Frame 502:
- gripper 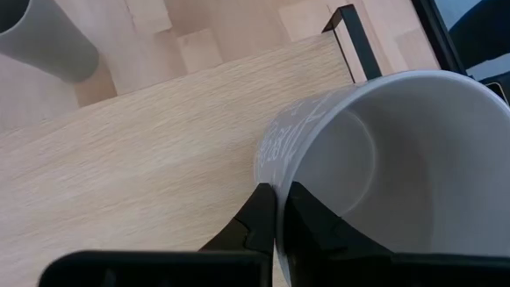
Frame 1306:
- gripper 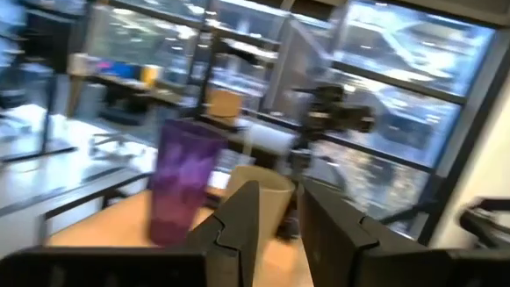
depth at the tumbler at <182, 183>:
34 cm
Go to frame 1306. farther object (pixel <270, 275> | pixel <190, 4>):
Pixel <190, 4>
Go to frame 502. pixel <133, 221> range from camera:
20 cm
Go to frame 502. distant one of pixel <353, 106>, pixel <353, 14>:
Pixel <353, 14>
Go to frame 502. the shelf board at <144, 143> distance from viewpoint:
21 cm
